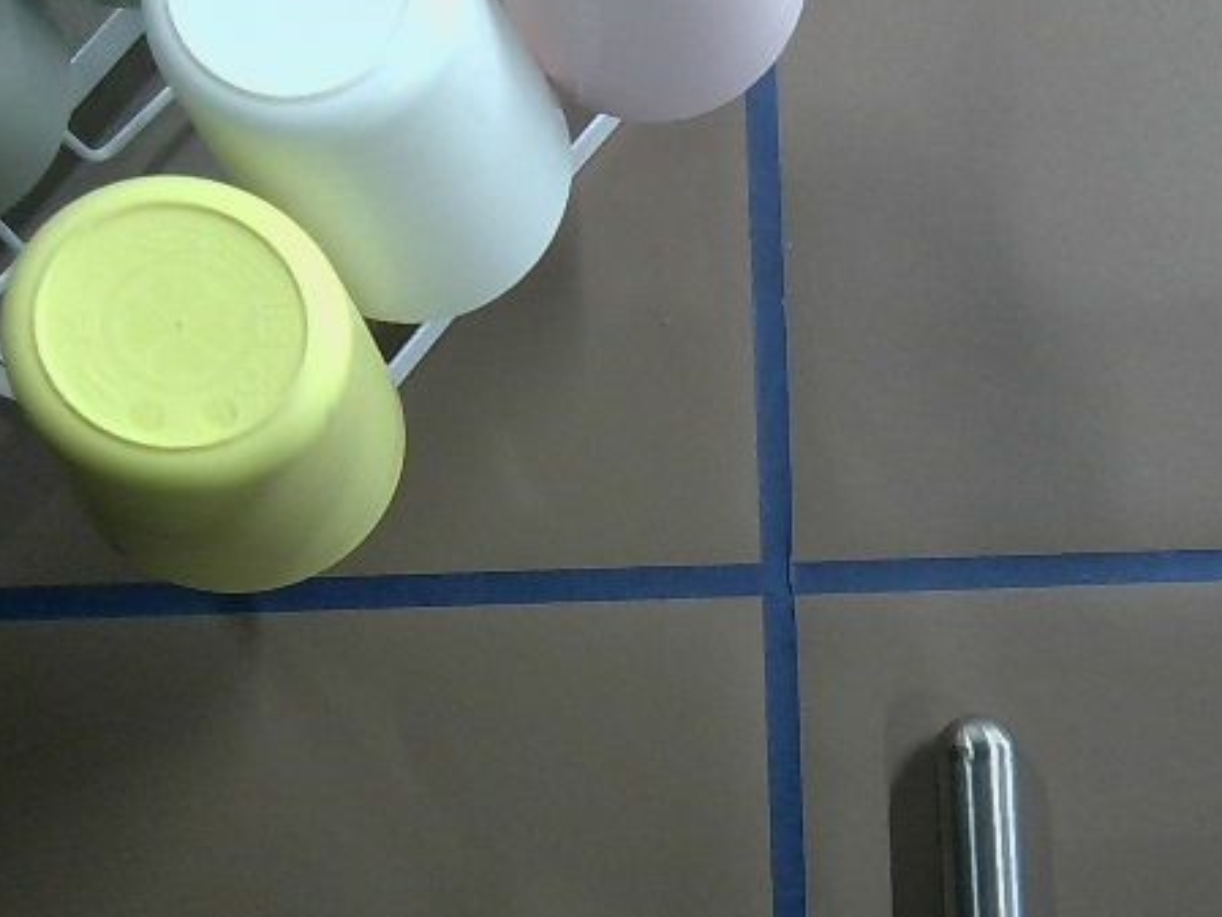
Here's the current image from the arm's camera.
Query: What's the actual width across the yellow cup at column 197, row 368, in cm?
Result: About 5.5 cm.
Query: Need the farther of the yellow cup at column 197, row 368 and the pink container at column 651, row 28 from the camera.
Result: The pink container.
